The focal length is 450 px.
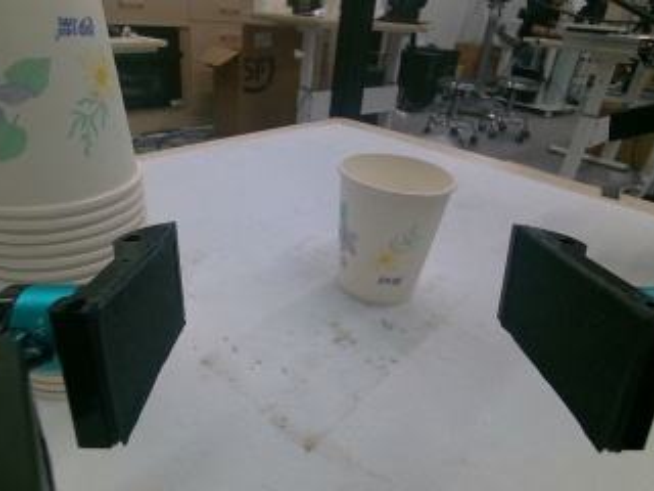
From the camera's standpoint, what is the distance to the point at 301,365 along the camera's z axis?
0.763 feet

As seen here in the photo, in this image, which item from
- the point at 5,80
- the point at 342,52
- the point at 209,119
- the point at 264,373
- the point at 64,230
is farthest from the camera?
the point at 209,119

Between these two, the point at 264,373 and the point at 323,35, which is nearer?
the point at 264,373

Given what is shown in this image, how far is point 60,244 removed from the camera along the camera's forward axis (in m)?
0.161

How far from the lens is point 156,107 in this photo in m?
2.692

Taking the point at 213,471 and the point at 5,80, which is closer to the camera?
the point at 5,80

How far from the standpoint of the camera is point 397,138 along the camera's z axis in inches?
27.82

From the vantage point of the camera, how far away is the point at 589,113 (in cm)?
240.3

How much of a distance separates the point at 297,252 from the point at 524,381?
0.172 m

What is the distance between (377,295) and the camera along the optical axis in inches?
11.16

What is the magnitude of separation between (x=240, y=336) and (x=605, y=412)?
0.658ft

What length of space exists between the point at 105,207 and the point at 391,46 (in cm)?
295.9

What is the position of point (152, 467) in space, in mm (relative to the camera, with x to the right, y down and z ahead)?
(-70, 89, 173)

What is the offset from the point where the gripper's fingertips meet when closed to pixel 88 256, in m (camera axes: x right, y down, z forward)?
(-0.098, -0.003, 0.057)

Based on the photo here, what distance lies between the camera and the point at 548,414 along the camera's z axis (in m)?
0.224

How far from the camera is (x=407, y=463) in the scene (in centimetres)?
19.0

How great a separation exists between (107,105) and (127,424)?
0.419 ft

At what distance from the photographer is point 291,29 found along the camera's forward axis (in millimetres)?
2570

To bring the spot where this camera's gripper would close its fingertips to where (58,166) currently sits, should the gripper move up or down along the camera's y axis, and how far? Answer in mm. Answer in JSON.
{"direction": "up", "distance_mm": 35}

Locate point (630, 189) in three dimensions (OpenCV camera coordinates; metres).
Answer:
(1.728, -0.321, 2.615)

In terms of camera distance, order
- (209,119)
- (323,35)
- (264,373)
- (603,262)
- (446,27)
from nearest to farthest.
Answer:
(264,373) < (603,262) < (323,35) < (209,119) < (446,27)

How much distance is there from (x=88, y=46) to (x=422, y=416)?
0.207m

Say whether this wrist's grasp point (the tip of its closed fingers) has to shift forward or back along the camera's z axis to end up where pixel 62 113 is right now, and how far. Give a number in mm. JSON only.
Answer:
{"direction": "forward", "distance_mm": 31}

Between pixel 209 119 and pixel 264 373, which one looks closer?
pixel 264 373

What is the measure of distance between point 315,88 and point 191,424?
2365 mm

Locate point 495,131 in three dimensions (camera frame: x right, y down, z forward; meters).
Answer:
(1.346, -0.911, 3.630)

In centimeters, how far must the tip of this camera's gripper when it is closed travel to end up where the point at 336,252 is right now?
22.8
